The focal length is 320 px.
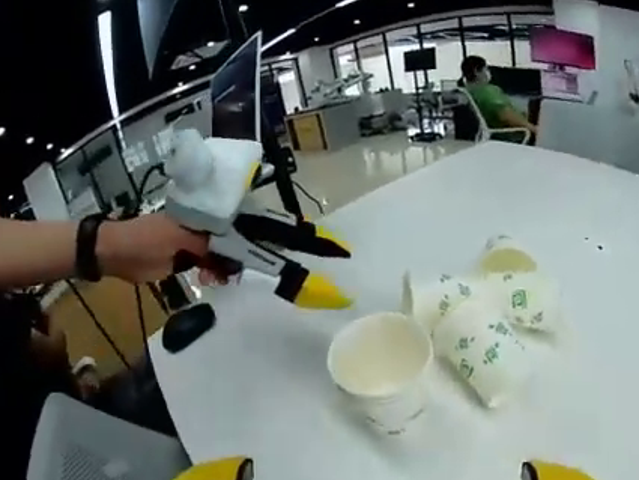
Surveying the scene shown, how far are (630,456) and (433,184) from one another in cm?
66.5

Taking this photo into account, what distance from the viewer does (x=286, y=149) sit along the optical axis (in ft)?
2.22

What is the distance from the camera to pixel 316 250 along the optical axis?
33.2cm

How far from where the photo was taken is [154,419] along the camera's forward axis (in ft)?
1.80

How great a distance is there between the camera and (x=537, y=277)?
0.853 feet

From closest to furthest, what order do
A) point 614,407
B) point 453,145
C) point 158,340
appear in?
1. point 614,407
2. point 158,340
3. point 453,145

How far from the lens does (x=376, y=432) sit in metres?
0.23

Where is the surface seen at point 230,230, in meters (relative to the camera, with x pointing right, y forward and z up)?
(-0.076, 0.263, 0.010)

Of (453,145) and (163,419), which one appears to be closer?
(163,419)

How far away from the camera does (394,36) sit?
4.63 m

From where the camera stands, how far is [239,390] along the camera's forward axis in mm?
327

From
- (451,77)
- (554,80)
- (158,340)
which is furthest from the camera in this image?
(451,77)

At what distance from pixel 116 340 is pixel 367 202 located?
5.326 feet

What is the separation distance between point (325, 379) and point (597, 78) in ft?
11.87

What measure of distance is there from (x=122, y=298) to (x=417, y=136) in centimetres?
401.3

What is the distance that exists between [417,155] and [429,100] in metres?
1.50

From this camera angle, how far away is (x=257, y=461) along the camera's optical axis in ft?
0.79

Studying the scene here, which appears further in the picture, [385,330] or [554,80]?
[554,80]

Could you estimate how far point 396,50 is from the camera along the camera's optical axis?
4.72 m

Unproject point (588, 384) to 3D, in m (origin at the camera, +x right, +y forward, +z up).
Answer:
(0.250, 0.193, -0.125)

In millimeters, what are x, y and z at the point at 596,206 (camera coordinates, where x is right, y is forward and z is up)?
(547, 463, 105)

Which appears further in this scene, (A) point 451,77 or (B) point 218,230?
(A) point 451,77

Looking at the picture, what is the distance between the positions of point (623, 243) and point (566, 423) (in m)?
0.38
